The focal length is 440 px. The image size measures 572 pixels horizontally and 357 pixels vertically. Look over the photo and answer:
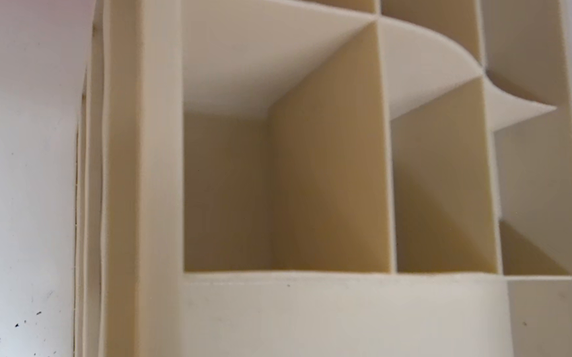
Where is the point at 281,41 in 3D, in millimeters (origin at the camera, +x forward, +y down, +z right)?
(141, -38, -3)

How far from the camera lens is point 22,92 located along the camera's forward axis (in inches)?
12.66

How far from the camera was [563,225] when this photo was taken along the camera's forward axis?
0.19m

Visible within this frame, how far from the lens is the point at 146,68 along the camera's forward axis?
0.263 feet

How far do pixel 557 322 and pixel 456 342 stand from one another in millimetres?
36

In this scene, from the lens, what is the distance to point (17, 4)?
333 millimetres

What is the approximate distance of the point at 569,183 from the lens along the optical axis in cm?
18.9

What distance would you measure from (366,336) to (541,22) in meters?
0.13

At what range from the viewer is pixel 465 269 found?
171 millimetres

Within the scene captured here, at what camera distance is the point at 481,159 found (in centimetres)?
17.0

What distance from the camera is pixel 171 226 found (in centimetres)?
7.8

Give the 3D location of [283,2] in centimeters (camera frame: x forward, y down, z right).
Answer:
(12.7, -4.4, -0.2)

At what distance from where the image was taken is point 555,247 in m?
0.19

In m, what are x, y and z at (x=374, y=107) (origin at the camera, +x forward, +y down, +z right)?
(0.142, -0.018, 0.023)
